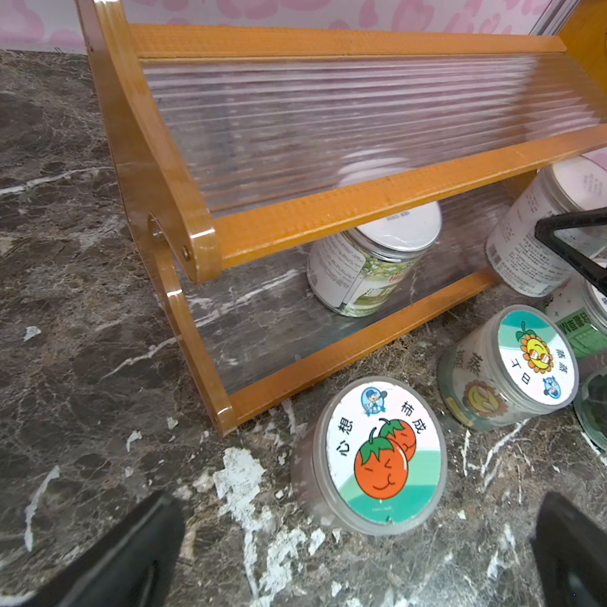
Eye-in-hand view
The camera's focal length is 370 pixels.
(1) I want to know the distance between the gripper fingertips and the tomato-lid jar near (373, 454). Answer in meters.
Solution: The gap is 0.126 meters.
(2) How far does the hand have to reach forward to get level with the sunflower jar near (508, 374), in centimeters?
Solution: Estimated 16.4 centimeters.
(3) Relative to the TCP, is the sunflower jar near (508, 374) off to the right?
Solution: Yes
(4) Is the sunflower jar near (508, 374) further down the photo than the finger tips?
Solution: No.
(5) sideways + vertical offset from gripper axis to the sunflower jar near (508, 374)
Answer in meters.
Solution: Shift 0.116 meters right and 0.085 meters down.
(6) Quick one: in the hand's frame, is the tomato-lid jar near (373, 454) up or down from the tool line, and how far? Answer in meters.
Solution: Shift 0.084 meters down.
